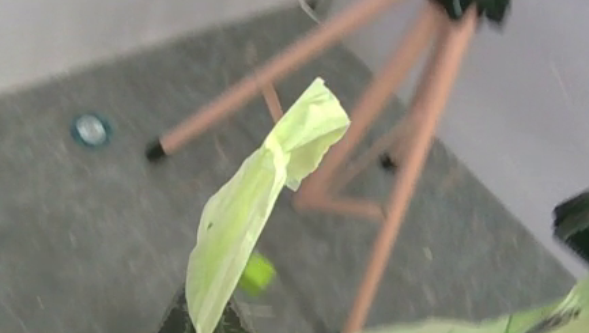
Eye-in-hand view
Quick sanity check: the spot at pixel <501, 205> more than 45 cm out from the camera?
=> Yep.
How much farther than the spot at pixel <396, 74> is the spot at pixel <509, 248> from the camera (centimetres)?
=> Approximately 23.8 cm.
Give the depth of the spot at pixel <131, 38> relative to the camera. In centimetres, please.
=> Approximately 65.4 cm.
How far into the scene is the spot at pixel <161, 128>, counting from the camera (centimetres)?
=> Approximately 61.4 cm.
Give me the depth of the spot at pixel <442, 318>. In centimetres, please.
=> Approximately 60.4 cm.
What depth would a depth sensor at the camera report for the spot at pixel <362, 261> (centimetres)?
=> Approximately 60.9 cm.
